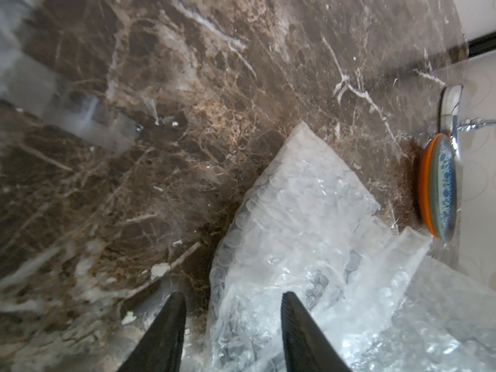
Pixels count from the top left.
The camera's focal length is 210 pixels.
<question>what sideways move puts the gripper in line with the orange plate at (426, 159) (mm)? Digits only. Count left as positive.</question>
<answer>-272</answer>
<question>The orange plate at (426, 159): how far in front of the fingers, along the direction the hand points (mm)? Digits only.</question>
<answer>210</answer>
